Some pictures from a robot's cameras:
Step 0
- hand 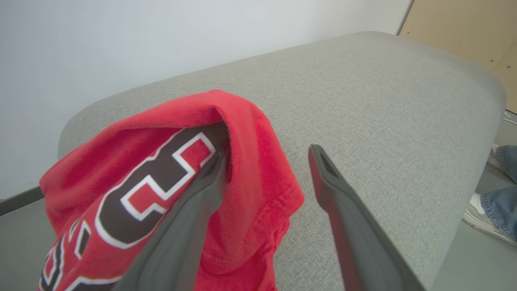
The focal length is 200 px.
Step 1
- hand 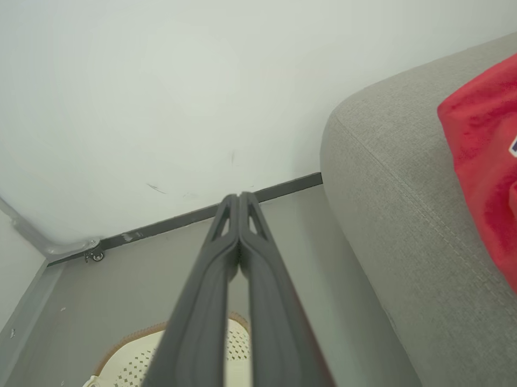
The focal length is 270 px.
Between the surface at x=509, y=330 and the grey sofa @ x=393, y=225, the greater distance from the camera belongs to the grey sofa @ x=393, y=225.
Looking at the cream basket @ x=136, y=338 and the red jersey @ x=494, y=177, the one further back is the cream basket.
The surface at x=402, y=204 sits 31 cm from the camera.
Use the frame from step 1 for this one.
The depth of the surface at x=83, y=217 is 85 cm.
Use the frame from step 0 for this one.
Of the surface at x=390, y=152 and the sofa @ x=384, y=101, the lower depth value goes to the surface at x=390, y=152.
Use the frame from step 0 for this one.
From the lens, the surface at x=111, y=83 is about 50 cm away.
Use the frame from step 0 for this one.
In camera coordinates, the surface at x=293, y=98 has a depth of 33 cm.
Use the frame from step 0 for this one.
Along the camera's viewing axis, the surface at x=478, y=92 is 41 cm out.
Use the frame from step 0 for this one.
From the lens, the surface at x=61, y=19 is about 38 cm away.
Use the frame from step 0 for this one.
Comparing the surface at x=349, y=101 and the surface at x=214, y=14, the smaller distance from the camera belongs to the surface at x=349, y=101.
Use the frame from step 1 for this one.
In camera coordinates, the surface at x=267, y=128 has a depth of 73 cm.
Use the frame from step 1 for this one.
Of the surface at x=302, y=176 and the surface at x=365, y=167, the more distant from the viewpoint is the surface at x=302, y=176.
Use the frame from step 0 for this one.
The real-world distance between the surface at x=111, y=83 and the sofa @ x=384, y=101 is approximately 62 cm.
